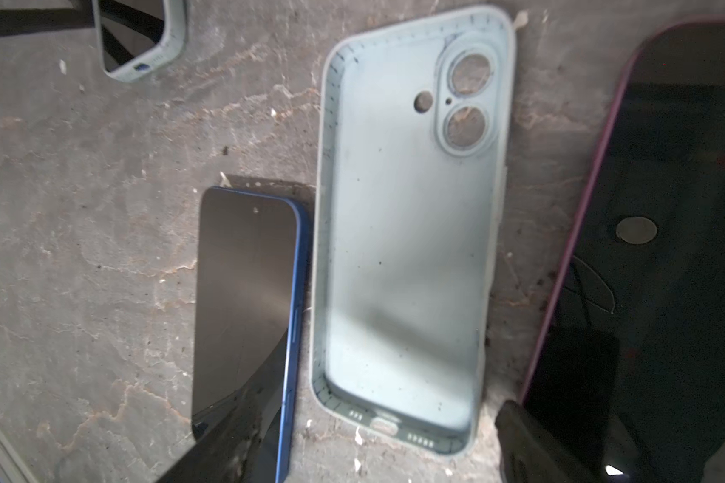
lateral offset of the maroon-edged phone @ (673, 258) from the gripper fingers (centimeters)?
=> 8.4 centimeters to the right
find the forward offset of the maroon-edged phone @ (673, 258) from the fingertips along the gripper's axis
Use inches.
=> about 0.3 inches
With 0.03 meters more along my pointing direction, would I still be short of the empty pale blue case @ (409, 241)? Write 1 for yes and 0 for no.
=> 1
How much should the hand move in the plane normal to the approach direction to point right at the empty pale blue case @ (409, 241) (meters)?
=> 0.014 meters to the right and 0.037 meters up
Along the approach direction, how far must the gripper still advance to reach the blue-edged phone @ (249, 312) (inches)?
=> about 2.3 inches
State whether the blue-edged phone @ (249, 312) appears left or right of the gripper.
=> left
